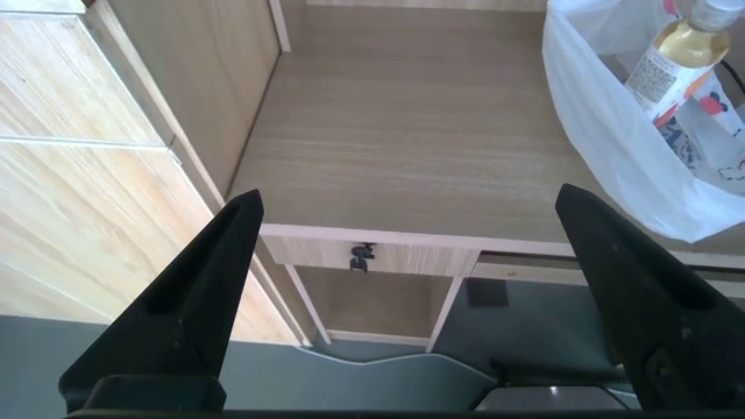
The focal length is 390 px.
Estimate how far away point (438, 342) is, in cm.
104.2
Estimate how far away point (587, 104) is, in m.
0.42
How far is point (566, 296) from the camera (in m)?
1.10
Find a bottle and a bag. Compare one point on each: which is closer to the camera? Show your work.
Bottle: at (689, 47), depth ≈ 39.3 cm
Bag: at (673, 182), depth ≈ 35.6 cm
Compare the depths: 35.6 < 39.3
Closer: bag
